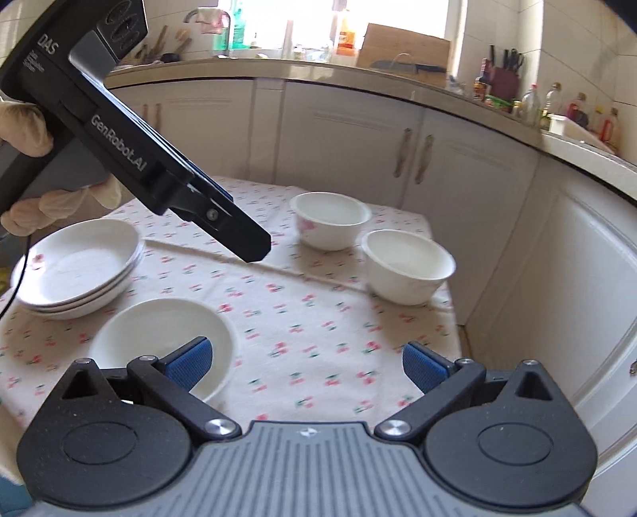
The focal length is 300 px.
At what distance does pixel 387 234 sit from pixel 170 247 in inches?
11.38

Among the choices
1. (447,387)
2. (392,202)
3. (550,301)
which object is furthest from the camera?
(392,202)

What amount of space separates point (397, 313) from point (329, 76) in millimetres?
610

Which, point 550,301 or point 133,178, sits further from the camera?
point 550,301

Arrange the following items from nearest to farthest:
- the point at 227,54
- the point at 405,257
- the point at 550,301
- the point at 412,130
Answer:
the point at 405,257
the point at 550,301
the point at 412,130
the point at 227,54

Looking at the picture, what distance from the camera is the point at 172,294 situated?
299 mm

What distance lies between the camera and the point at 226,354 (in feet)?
0.714

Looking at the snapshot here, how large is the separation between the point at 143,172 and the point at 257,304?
22.8cm

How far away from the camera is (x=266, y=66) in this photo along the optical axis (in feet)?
2.038

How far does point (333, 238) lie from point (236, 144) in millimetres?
599

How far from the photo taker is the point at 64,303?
20.4 centimetres

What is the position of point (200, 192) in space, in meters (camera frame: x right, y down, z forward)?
(-0.041, -0.031, 0.103)

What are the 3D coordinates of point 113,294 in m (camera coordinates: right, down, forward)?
(-0.198, 0.021, 0.252)

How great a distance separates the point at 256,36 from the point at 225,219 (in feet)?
4.626

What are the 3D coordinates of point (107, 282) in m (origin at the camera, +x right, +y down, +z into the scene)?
(-0.193, 0.009, 0.236)

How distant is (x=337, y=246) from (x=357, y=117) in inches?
19.46

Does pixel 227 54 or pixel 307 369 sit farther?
pixel 227 54

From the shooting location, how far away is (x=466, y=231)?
798 millimetres

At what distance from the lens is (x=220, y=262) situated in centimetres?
36.0

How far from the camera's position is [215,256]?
0.362 m

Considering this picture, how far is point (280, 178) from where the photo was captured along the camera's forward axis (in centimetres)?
84.3

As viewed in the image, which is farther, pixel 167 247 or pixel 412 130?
pixel 412 130

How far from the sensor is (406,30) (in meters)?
0.841
